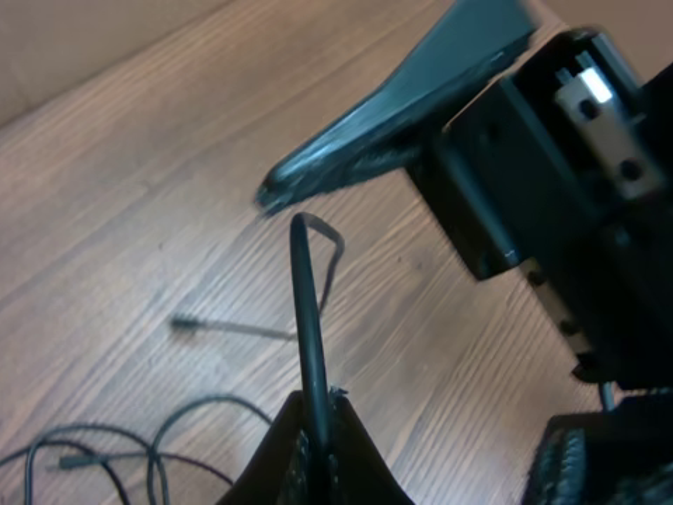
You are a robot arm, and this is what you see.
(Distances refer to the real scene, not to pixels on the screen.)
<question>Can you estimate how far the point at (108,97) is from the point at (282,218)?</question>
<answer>About 25.2 cm.</answer>
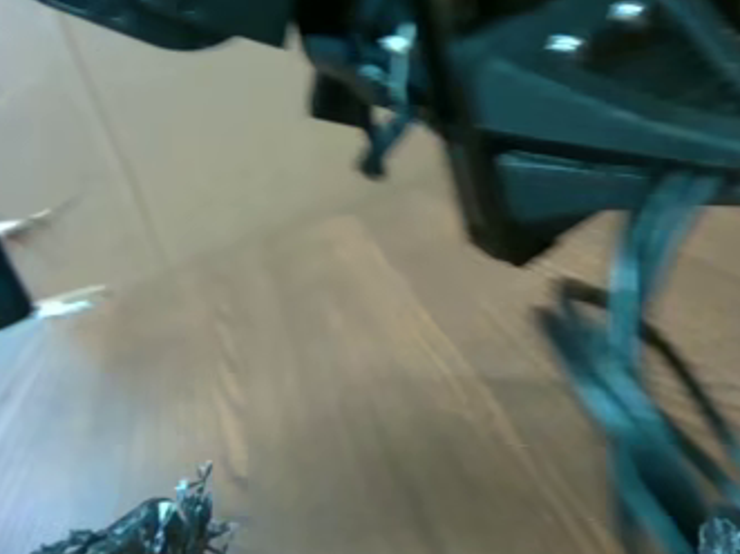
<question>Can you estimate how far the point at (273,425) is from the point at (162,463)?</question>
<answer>About 8.0 cm.</answer>
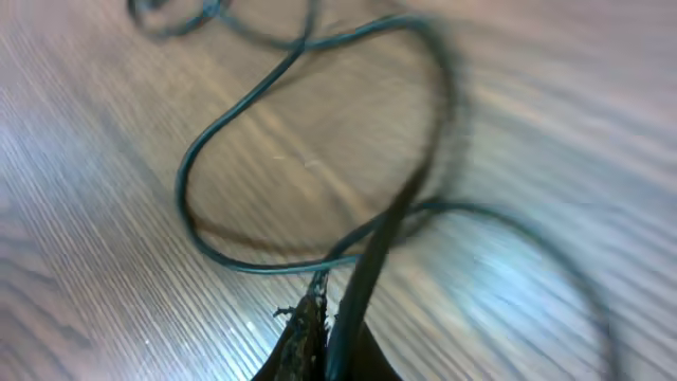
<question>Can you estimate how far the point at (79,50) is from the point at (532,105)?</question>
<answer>About 29.6 cm.</answer>
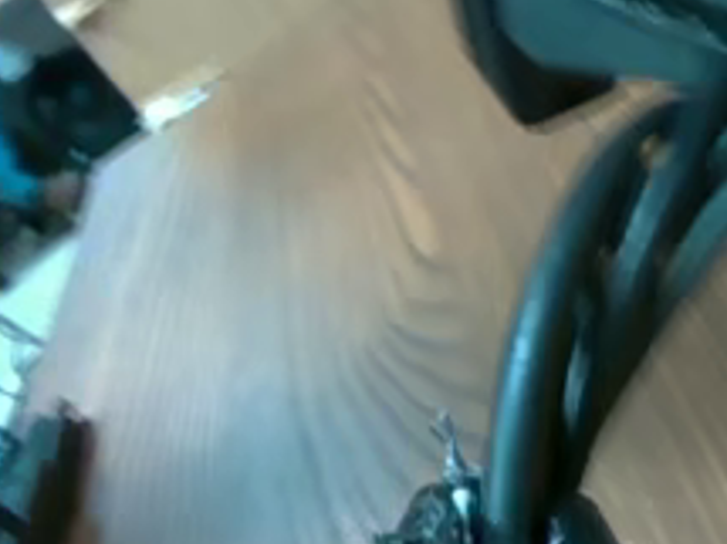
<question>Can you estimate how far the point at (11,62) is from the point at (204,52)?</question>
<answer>About 295.8 cm.</answer>
